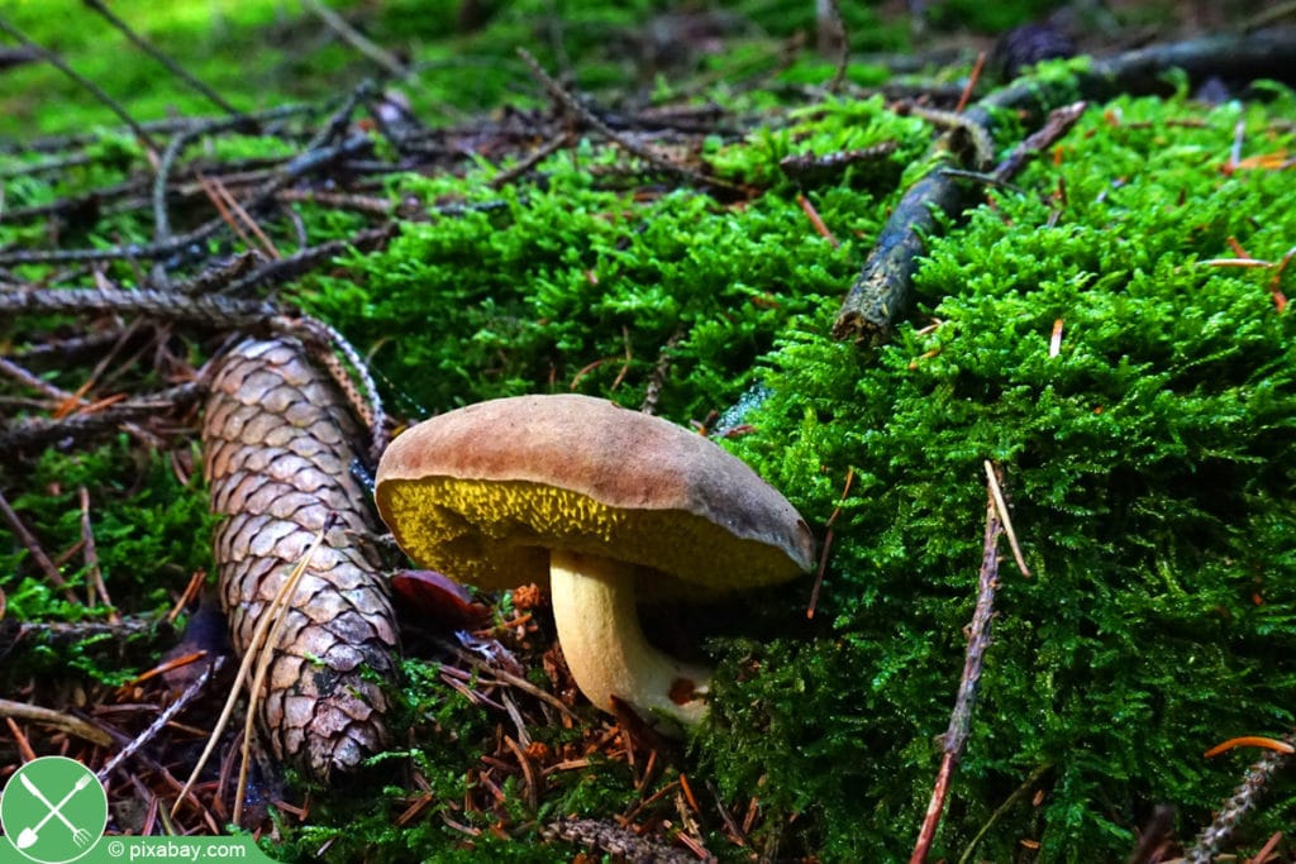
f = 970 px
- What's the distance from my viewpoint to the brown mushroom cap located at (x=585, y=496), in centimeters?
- 19.1cm
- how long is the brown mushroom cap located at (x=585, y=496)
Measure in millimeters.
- 91mm
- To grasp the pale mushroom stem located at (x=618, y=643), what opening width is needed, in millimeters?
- 20mm
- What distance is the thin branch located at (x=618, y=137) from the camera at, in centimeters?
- 36.4cm
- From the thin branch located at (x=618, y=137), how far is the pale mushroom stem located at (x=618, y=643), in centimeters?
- 21.1cm
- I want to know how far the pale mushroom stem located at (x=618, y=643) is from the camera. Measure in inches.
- 9.0in
